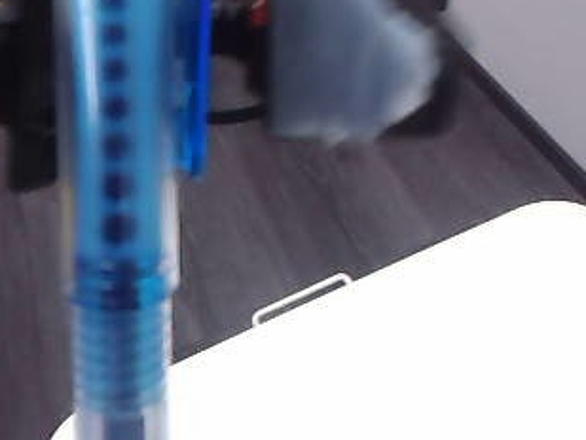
From where this photo was taken, how far away is pixel <495, 167>? About 1.63 m.
Check which of the white table at <439, 423> and pixel <129, 408> is farther from the camera. The white table at <439, 423>.
Work out whether pixel <107, 67> or pixel <0, 384> is the more distant one. Pixel <0, 384>.
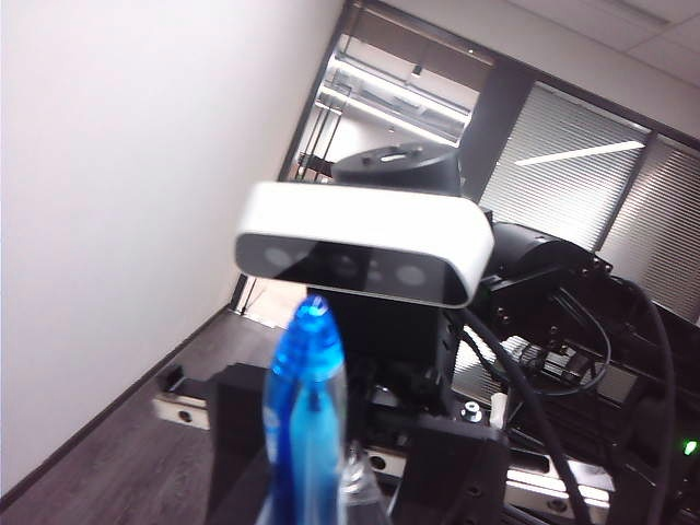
From where this photo was taken, how far away is the pen at <308, 417>? About 0.08 m.
Check which of pixel <513, 132> and pixel <124, 260> is farther from the camera. Pixel <513, 132>.
Work out whether pixel <370, 71> or pixel <181, 89> is the more distant one. Pixel <370, 71>.
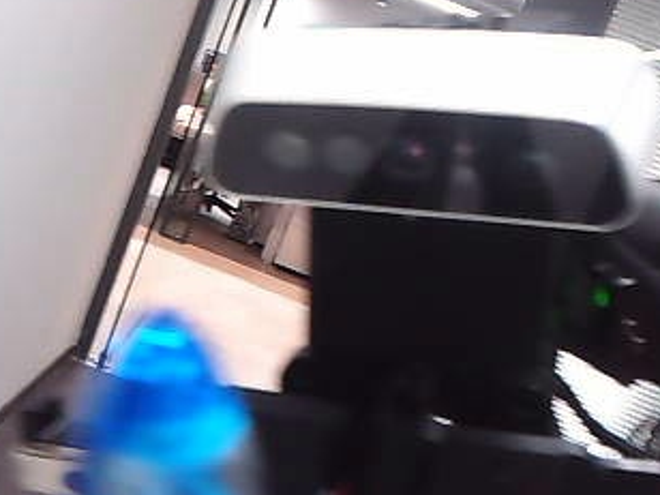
From where this photo was taken, how far away is pixel <378, 444>? About 0.19 m.
Check which of pixel <286, 161> and pixel <37, 63> is farther from the camera. Pixel <37, 63>.
Work out whether pixel <429, 412> or pixel <448, 208> is the more distant one. Pixel <429, 412>.
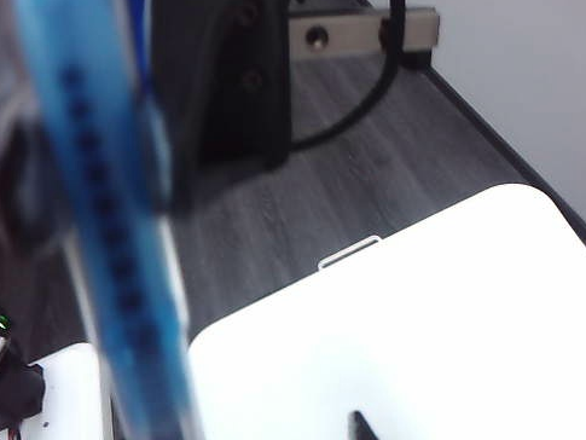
From where this photo was taken, how far away is pixel <458, 245>? About 0.63 m.
Check which of pixel <459, 45> and pixel <300, 320> is farther from the camera. Pixel <459, 45>.
Work out whether pixel <271, 282> or pixel <566, 273> is the more distant one. Pixel <271, 282>.
